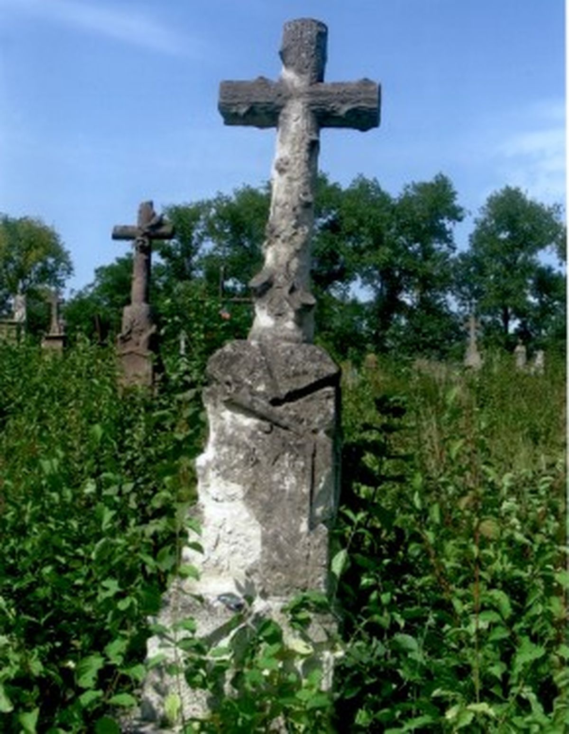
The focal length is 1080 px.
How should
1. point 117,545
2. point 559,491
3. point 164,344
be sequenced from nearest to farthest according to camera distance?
point 117,545 < point 559,491 < point 164,344

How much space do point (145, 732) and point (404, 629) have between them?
1059 mm

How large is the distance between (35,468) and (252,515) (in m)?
1.74

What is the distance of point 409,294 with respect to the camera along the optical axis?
62.9 metres

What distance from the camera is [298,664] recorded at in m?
3.65

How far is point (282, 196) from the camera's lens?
441 cm

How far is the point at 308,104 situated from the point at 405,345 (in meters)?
55.8

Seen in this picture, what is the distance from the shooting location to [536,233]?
64688mm

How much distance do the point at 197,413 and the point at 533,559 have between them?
171cm

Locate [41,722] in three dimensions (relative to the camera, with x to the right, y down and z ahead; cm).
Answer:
(-80, 117, 353)

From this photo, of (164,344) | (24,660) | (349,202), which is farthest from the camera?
(349,202)

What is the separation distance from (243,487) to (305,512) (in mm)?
244

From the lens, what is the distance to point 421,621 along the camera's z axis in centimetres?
409

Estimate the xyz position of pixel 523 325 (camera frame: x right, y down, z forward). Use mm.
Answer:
(14261, -2502, 64188)

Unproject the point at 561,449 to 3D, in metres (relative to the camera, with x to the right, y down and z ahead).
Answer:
(1.78, 0.53, 6.93)

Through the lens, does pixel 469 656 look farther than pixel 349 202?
No

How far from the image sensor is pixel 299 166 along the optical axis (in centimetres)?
443

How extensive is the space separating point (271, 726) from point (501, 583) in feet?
3.28

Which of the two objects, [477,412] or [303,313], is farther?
[477,412]

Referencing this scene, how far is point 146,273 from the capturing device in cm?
1372

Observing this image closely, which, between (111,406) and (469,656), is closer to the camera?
(469,656)

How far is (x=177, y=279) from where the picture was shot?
6300 centimetres

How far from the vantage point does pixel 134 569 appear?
404 cm
